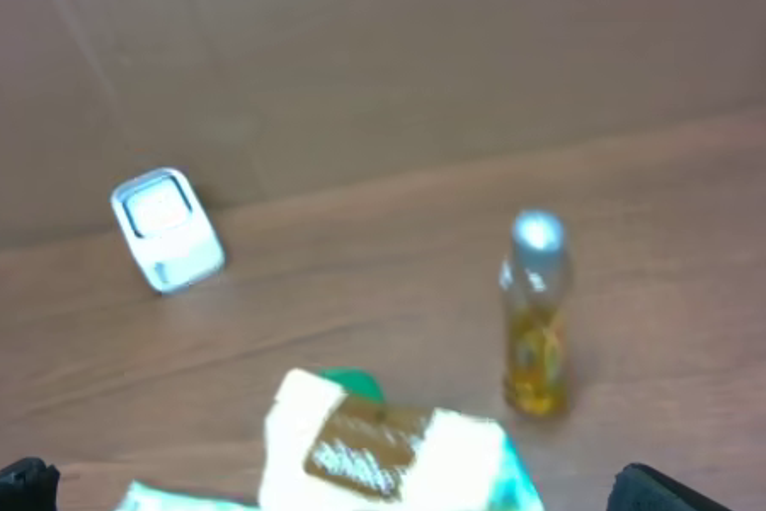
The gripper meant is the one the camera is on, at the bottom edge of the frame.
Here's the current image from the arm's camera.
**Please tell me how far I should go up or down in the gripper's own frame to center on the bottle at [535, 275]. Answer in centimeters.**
For the arm to point straight at the bottle at [535, 275], its up/down shift in gripper coordinates is 6.6 cm down.

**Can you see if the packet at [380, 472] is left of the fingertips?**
No

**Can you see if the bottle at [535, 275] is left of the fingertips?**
No

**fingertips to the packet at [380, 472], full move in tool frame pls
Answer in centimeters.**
In the end effector's own frame, reaching the packet at [380, 472] takes a move of 1.8 cm right, 15.8 cm down and 17.4 cm forward.

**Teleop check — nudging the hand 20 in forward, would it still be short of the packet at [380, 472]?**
No

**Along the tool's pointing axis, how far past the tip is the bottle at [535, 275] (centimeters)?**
Moving straight along its axis, the tool tip reaches the level of the bottle at [535, 275] after 25.0 cm.

